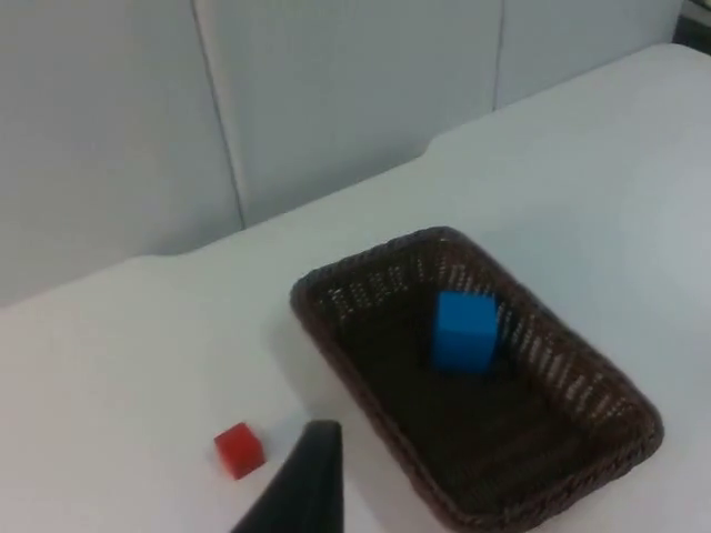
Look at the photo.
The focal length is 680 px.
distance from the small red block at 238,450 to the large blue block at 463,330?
21.1 centimetres.

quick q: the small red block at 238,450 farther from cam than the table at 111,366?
No.

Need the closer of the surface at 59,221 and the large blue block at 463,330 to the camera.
The large blue block at 463,330.

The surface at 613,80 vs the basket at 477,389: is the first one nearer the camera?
No.

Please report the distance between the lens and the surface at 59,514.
54.1 centimetres.

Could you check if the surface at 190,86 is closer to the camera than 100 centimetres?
Yes.

